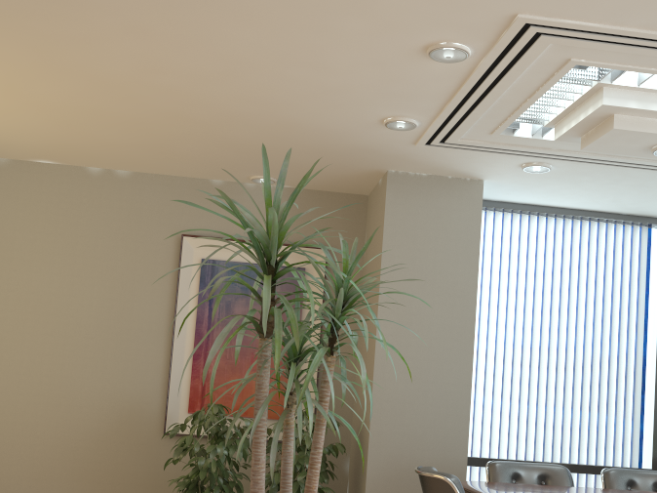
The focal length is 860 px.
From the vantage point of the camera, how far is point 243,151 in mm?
6726

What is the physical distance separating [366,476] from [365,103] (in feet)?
9.47

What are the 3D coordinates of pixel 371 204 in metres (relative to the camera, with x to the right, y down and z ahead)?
(0.38, -0.36, 7.59)

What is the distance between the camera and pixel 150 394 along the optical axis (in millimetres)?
7338

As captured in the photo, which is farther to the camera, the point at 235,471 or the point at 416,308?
the point at 235,471

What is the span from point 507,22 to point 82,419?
16.2 feet

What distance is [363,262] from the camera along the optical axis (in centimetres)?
775

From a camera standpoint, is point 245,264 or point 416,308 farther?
point 245,264

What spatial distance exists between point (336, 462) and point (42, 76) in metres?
4.02

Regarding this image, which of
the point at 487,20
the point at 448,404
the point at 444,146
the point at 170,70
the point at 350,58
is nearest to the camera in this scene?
the point at 487,20

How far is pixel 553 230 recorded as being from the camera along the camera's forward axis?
7.84 metres

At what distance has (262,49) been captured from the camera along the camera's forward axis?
4699mm

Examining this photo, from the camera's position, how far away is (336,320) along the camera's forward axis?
8.90 ft

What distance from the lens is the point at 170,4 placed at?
13.9 ft

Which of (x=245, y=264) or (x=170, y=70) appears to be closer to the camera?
(x=170, y=70)

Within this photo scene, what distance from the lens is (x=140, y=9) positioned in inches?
170

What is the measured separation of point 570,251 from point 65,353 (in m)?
4.58

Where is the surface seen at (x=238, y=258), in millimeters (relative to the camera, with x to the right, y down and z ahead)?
(-796, 107, 7599)

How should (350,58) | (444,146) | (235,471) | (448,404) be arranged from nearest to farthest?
(350,58) → (444,146) → (448,404) → (235,471)

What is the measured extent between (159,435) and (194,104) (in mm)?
3057

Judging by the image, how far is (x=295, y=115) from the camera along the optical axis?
227 inches

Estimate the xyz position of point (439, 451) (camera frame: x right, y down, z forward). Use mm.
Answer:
(866, 1602, 6629)

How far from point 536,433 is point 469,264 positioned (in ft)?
5.83
